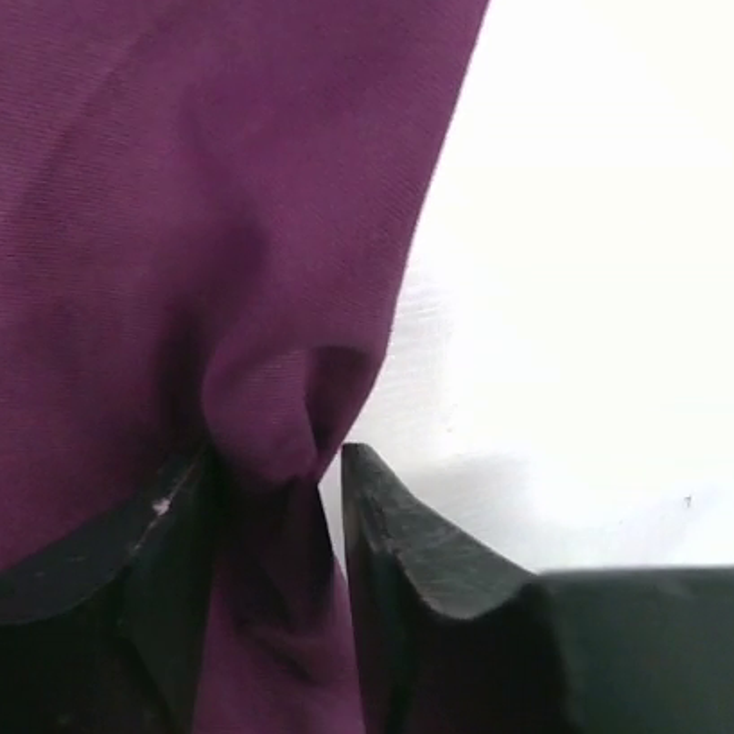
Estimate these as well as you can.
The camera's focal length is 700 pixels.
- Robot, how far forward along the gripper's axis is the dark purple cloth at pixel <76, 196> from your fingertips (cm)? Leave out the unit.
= 3.4
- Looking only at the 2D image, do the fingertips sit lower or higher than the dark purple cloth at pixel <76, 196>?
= lower
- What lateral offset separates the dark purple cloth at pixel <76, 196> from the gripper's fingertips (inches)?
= 1.6 left
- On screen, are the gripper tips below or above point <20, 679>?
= above
